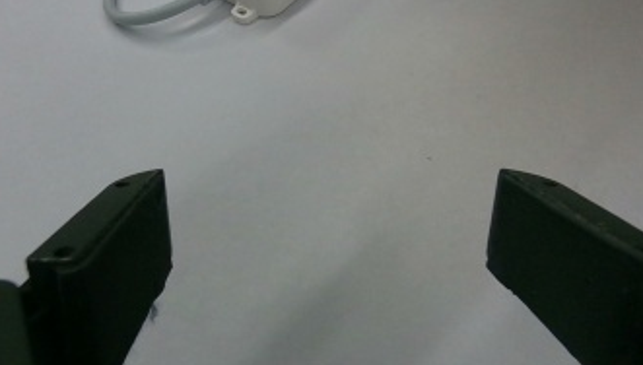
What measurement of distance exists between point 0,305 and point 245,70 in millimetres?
175

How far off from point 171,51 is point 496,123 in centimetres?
17.1

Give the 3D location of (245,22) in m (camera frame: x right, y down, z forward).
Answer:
(-0.043, -0.090, 0.232)

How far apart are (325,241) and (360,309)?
0.095 ft

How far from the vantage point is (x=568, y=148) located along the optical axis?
184 mm

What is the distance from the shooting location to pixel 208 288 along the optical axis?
6.30 inches

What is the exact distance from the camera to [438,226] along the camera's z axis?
16.9 cm

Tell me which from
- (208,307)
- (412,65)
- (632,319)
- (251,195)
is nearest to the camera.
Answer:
(632,319)

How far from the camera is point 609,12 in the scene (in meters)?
0.22

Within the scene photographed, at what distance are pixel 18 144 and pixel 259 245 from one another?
0.14 meters

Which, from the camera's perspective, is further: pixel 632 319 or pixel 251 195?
pixel 251 195

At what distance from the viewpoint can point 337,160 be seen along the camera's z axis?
0.19 m

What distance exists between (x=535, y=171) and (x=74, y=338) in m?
0.17

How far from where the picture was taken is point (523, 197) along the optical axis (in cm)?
8.7

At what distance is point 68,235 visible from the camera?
0.07 m

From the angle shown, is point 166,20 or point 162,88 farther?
point 166,20

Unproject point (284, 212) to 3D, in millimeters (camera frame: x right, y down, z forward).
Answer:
(-15, 12, 174)

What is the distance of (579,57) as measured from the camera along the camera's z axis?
209mm

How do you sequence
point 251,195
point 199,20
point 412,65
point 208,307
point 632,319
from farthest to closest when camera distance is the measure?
point 199,20 > point 412,65 > point 251,195 > point 208,307 > point 632,319

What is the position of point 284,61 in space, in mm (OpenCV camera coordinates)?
(-19, -64, 218)

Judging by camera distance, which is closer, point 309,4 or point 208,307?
point 208,307

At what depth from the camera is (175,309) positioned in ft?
0.51

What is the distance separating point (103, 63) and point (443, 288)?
8.13 inches
